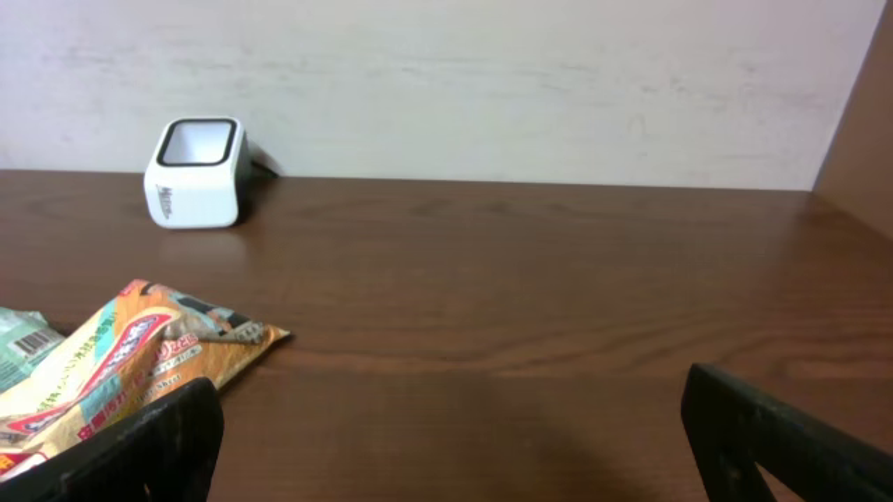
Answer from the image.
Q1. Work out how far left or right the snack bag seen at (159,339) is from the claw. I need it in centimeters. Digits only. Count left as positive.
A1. 17.6

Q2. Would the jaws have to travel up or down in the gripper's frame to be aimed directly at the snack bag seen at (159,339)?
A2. down

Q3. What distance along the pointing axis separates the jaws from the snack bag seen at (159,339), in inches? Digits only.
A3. 6.2

